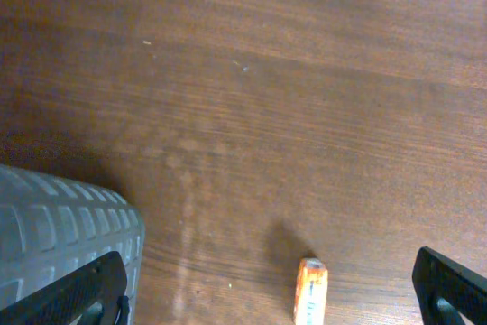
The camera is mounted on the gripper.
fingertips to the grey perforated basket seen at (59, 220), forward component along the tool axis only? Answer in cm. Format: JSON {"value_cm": 6.3}
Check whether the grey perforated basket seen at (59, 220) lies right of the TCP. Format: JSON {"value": false}
